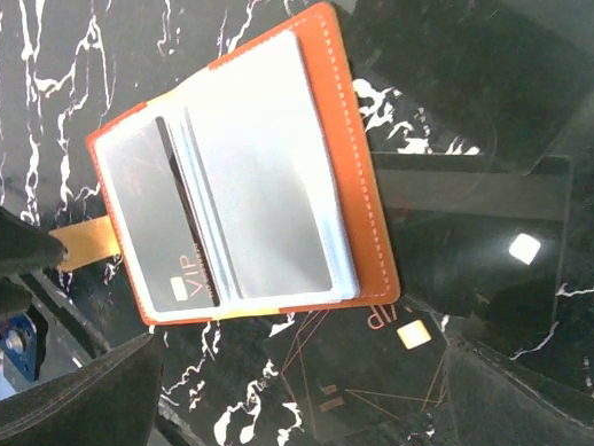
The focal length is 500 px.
For the wallet at [234, 169], the width is 10.2 cm.
The wallet at [234, 169] sits 19.8 cm from the camera.
